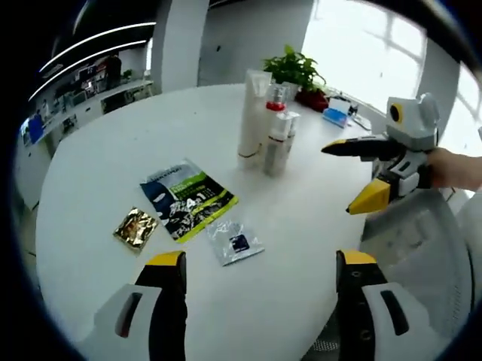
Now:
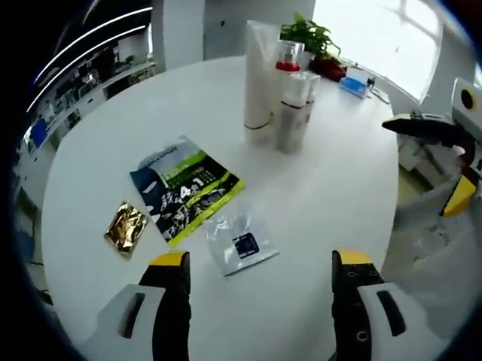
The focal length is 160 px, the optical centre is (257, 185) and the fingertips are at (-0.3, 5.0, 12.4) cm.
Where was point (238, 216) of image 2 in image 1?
[233, 223]
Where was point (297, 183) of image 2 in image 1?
[280, 200]
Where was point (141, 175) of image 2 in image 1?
[151, 187]
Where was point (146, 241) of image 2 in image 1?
[155, 240]
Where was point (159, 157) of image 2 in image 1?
[166, 174]
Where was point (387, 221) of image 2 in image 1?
[356, 232]
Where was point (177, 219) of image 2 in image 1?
[184, 224]
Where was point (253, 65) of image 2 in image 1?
[248, 105]
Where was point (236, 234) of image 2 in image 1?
[232, 235]
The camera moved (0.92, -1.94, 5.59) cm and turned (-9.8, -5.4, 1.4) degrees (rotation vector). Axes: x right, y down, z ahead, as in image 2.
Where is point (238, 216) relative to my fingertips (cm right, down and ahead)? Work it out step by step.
In image 1: (233, 223)
Lens distortion: small
With the camera's turn undone = (233, 223) rotated by (9.8, 5.4, -1.4) degrees = (249, 195)
Shift in y = 195 - 216 = -21 px
Pixels from centre = 195 - 185 = 10 px
Depth = (focal length * move down - pixels from centre * move ahead) / shift = (160 * (-1.94) - 10 * 5.59) / (-21) = (-310.4 - 55.9) / (-21) = -366.3 / (-21) = 17.4 cm
Right of the camera = (x - centre x) * depth / focal length = (238 - 257) * 17.4 / 160 = -2.1 cm
Down from the camera = (y - centre y) * depth / focal length = (216 - 185) * 17.4 / 160 = 3.4 cm
Offset = (right, down, depth) - fingertips = (-2.1, 3.4, 17.4) - (-0.3, 5.0, 12.4) = (-1.8, -1.6, 5.0) cm
Between the fingers? no
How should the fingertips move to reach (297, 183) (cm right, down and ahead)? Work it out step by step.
In image 1: (280, 200)
Lens distortion: small
With the camera's turn undone = (280, 200) rotated by (9.8, 5.4, -1.4) degrees = (296, 172)
Shift in y = 172 - 183 = -11 px
Pixels from centre = 172 - 185 = -13 px
Depth = (focal length * move down - pixels from centre * move ahead) / shift = (160 * (-1.94) - (-13) * 5.59) / (-11) = (-310.4 - (-72.67)) / (-11) = -237.73 / (-11) = 21.6 cm
Right of the camera ~ 5.6 cm
Down from the camera ~ -0.4 cm
Offset = (right, down, depth) - fingertips = (5.6, -0.4, 21.6) - (-0.3, 5.0, 12.4) = (5.9, -5.4, 9.2) cm
Between the fingers? no
